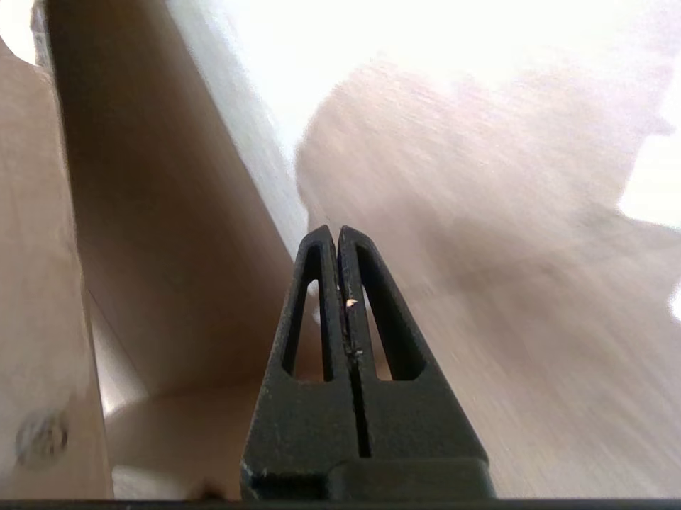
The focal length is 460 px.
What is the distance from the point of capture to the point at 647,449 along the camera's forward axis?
0.17m

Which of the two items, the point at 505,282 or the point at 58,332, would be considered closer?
the point at 58,332

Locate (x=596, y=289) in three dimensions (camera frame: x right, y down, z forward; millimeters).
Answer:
(90, 12, 169)

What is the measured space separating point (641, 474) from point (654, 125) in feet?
0.40

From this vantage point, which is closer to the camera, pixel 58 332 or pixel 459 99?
pixel 58 332

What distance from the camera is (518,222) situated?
168 millimetres

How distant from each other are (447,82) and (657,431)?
0.467ft

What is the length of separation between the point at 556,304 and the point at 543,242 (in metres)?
0.03

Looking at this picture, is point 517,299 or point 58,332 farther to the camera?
point 517,299

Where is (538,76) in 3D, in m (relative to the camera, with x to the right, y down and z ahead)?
(0.060, -0.055, 0.144)

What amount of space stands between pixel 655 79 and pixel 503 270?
2.95 inches

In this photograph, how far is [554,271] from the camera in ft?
0.56

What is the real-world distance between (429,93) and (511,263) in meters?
0.07

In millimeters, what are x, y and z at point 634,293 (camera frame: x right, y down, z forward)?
(100, 13, 164)

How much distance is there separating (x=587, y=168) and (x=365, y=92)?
78mm

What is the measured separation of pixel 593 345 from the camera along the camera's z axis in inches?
6.90

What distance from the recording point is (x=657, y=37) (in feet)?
0.43

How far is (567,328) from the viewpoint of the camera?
0.18 metres

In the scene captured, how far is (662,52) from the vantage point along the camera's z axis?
13.1 centimetres

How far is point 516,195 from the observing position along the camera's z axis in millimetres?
164

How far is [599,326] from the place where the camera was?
0.17 meters
